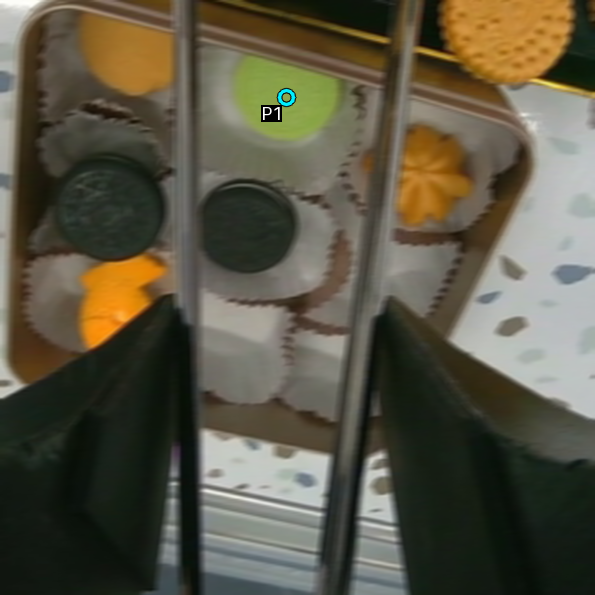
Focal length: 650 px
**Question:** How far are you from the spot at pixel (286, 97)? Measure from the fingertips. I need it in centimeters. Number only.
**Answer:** 13.6

